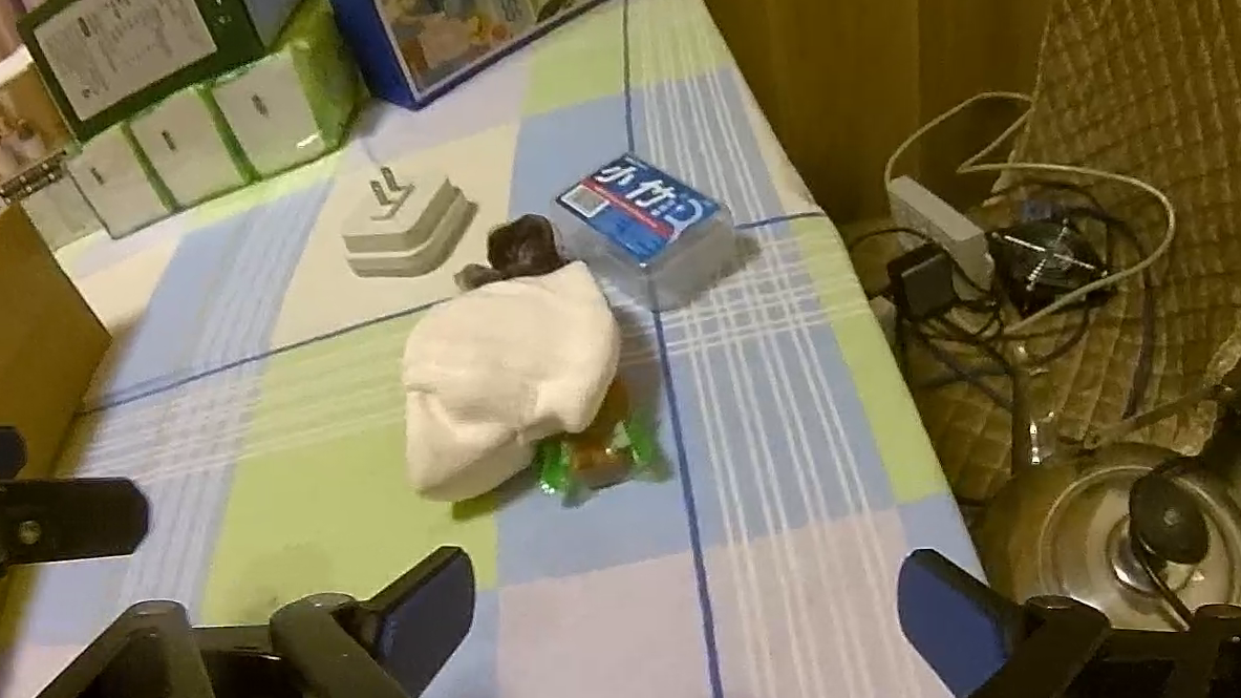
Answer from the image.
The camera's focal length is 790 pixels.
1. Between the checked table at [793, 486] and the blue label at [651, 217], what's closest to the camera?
The checked table, by the look of it.
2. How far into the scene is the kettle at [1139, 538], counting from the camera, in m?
Close to 0.357 m.
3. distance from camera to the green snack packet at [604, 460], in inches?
Looks like 11.6 in.
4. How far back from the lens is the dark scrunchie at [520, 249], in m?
About 0.367 m.
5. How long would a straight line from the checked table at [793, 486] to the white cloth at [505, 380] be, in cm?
roughly 11.5 cm
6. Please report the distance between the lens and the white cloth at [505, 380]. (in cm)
It's about 29.2 cm away.
